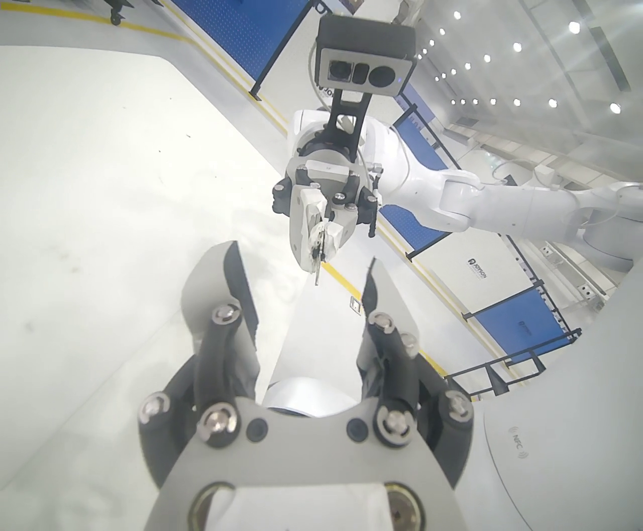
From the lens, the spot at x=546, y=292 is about 3.46 m away.
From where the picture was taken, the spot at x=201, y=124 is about 0.53 m away.
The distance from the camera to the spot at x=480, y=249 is 3.39 m.
